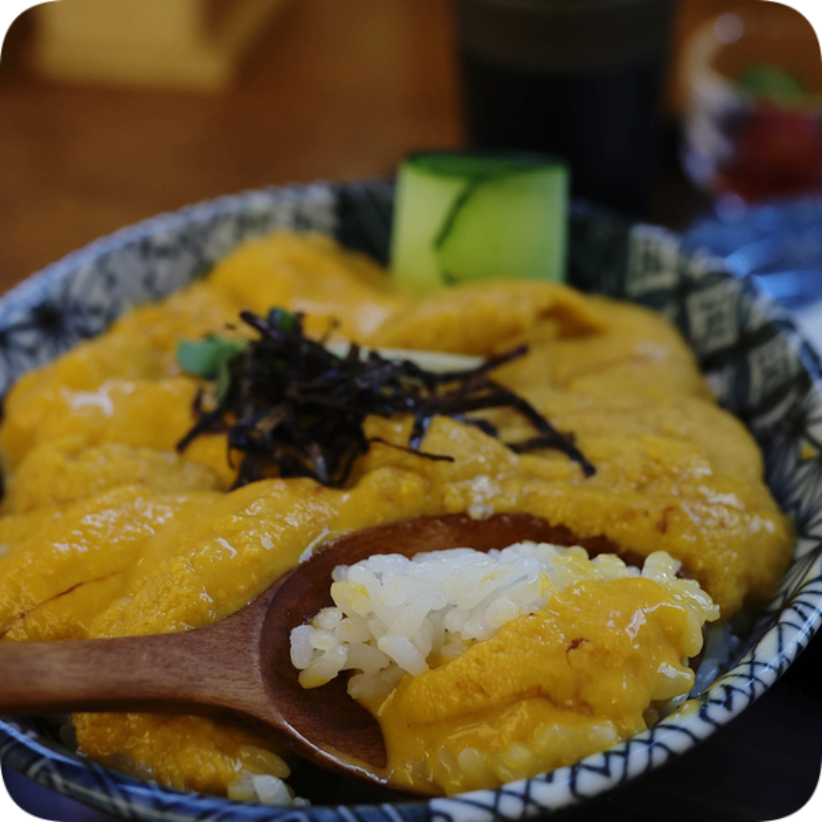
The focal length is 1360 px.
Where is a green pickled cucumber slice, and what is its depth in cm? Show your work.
Location: (478, 219)
Endpoints: (395, 228), (566, 210)
Size in pixels = sqrt((566 - 395)**2 + (228 - 210)**2) = 172 px
Actual size ~ 2.8 cm
Depth = focal length * actual size / size in pixels = 1360 * 2.8 / 172 = 22.1 cm
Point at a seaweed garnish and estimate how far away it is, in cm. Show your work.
Location: (337, 399)
Endpoints: (197, 395), (571, 440)
Size in pixels = sqrt((571 - 197)**2 + (440 - 395)**2) = 377 px
Actual size ~ 5.1 cm
Depth = focal length * actual size / size in pixels = 1360 * 5.1 / 377 = 18.4 cm
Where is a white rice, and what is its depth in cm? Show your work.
Location: (447, 608)
Endpoints: (291, 641), (673, 559)
Size in pixels = sqrt((673 - 291)**2 + (641 - 559)**2) = 391 px
Actual size ~ 4.5 cm
Depth = focal length * actual size / size in pixels = 1360 * 4.5 / 391 = 15.7 cm
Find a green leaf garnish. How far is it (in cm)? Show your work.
Location: (771, 84)
Endpoints: (739, 76), (804, 92)
Size in pixels = sqrt((804 - 739)**2 + (92 - 76)**2) = 67 px
Actual size ~ 1.4 cm
Depth = focal length * actual size / size in pixels = 1360 * 1.4 / 67 = 28.4 cm
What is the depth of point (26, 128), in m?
0.326
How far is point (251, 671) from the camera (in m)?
0.154
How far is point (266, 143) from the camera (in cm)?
31.9
